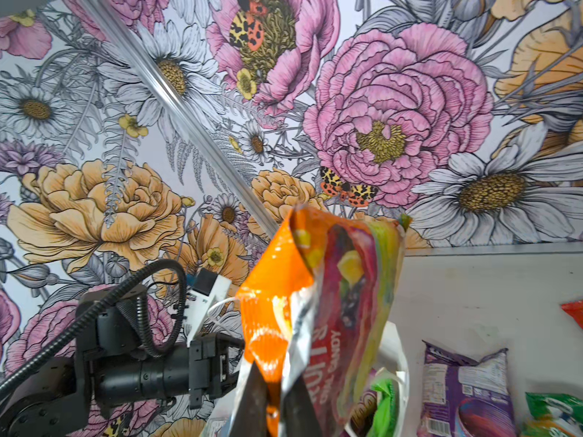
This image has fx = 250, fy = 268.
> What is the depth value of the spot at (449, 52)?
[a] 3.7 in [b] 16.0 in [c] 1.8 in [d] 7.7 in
[b]
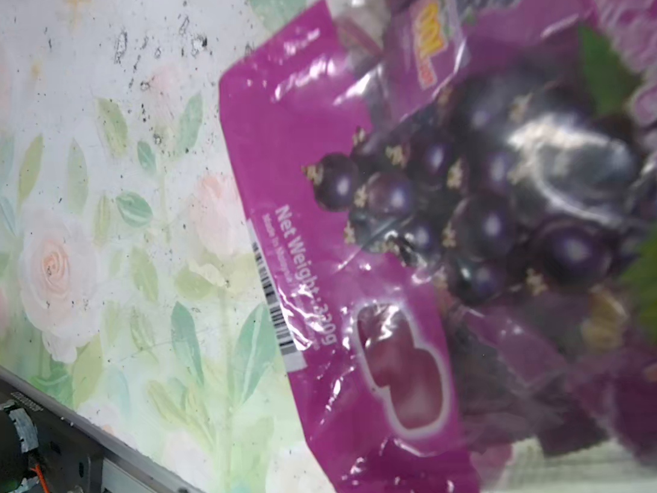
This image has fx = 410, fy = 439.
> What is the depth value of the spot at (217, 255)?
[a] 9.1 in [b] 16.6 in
[a]
